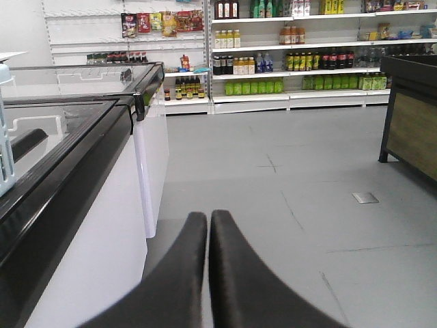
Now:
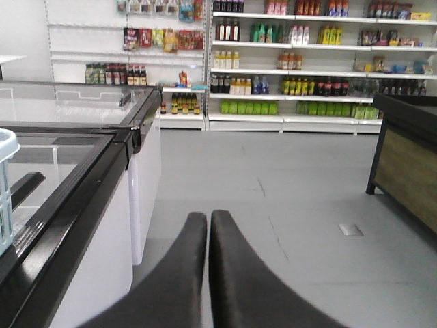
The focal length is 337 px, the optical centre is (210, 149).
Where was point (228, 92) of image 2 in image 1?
[231, 73]
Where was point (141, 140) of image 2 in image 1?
[144, 108]
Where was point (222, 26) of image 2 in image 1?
[220, 3]
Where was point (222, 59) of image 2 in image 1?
[223, 39]
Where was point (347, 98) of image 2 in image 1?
[353, 69]
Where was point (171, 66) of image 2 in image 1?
[172, 50]
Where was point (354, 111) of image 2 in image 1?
[361, 82]
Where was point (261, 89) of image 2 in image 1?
[264, 67]
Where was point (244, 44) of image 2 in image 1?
[244, 21]
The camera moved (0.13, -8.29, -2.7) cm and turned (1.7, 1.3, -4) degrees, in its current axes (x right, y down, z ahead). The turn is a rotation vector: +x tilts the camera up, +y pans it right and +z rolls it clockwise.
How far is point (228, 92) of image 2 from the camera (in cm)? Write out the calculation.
Match in image 1: (231, 73)
Lens distortion: small
Corrected for the turn = (231, 73) rotated by (-1.7, -1.3, 4) degrees = (228, 85)
Disparity in y = 85 − 92 = -7 px, too small to triangulate
Depth ≈ 397.7 cm
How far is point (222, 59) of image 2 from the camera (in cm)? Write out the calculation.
Match in image 1: (223, 39)
Lens distortion: small
Corrected for the turn = (223, 39) rotated by (-1.7, -1.3, 4) degrees = (222, 51)
Disparity in y = 51 − 59 = -8 px, too small to triangulate
Depth ≈ 377.6 cm
